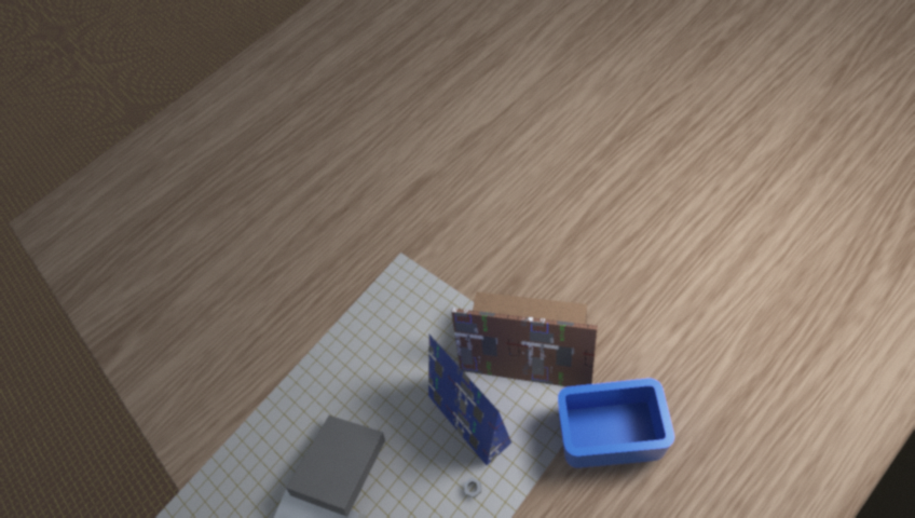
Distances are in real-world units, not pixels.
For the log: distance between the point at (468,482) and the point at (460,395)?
9.6 cm
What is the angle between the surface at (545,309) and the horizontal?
0°
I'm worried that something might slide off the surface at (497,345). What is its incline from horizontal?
71°
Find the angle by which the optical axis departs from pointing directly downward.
32°
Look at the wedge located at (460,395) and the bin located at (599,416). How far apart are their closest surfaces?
5.1 cm
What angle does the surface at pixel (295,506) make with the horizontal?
0°
